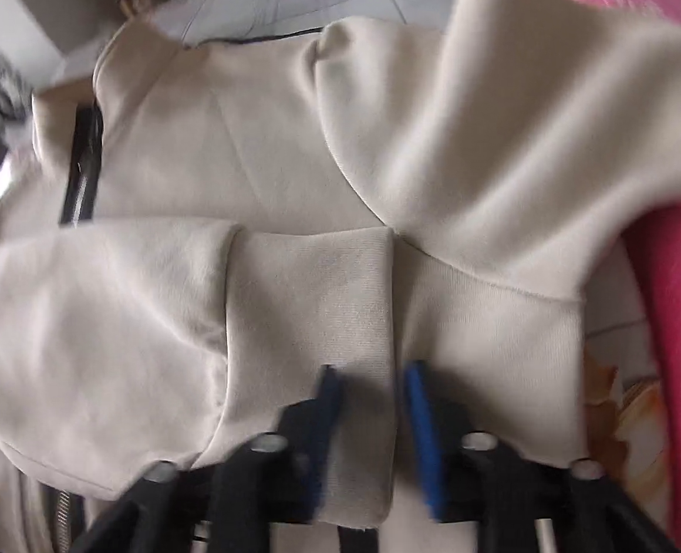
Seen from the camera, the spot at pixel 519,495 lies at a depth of 2.2 inches.
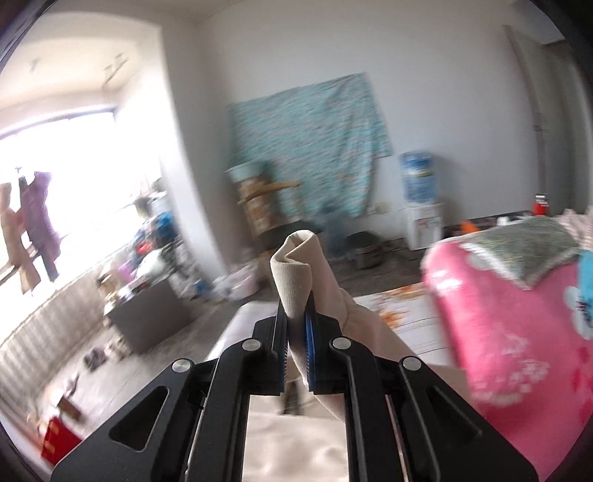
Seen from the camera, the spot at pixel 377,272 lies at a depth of 61.4 inches.
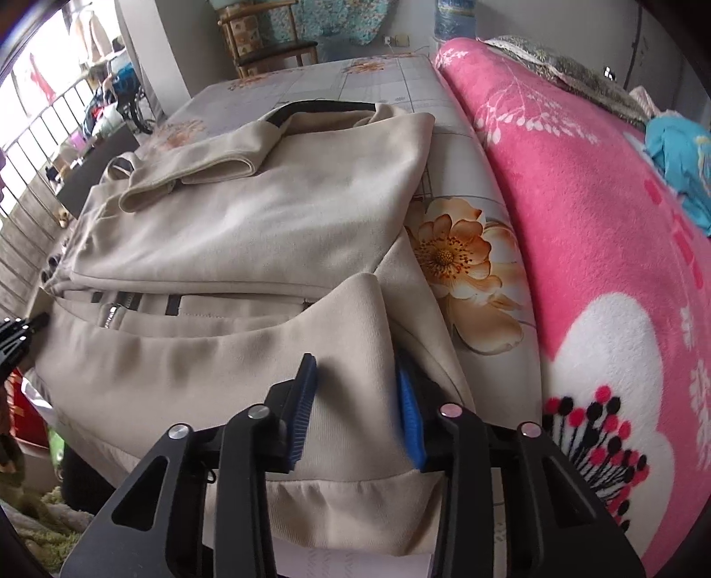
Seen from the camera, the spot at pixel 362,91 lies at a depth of 13.0 inches.
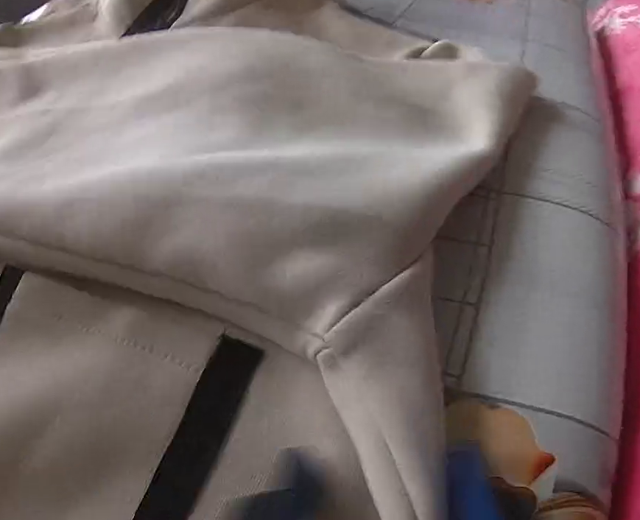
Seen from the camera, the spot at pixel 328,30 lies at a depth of 11.1 inches.
